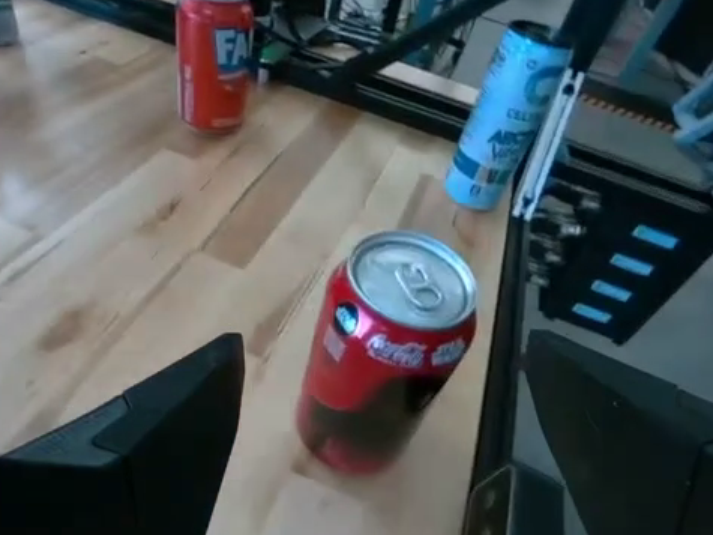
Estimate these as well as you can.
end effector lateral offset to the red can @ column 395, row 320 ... Right by 1.0 cm.
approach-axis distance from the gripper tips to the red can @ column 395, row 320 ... 6.6 cm.
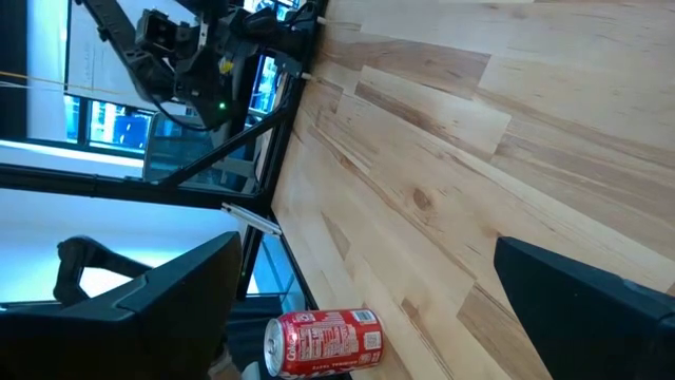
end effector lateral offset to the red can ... Left by 3.2 cm.
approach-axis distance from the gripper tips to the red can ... 17.4 cm.
